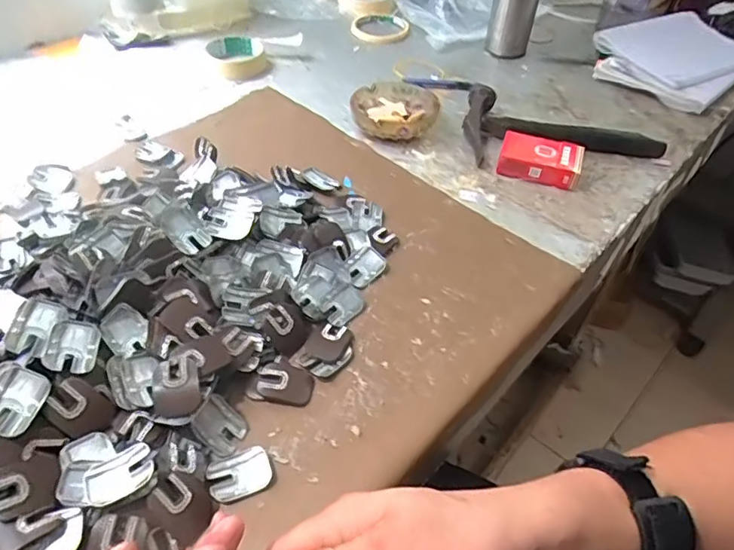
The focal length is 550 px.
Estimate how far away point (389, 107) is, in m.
0.653
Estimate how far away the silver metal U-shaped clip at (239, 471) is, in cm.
36.4
